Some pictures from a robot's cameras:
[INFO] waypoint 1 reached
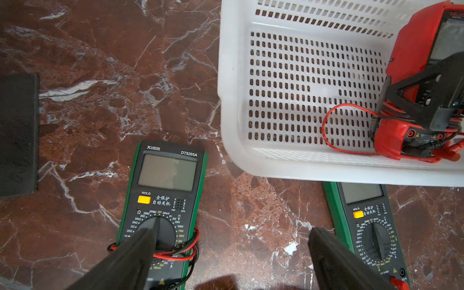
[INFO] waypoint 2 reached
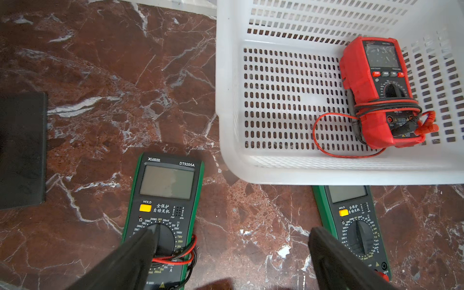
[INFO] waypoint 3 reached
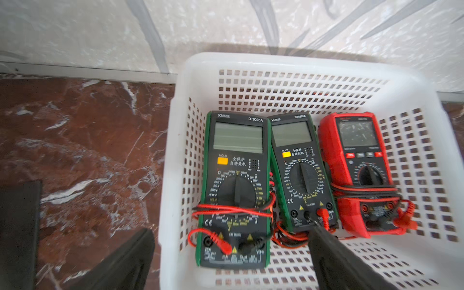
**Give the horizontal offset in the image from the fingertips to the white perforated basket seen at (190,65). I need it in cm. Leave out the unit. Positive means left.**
+4.9

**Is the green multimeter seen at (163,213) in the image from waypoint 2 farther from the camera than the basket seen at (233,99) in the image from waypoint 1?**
yes

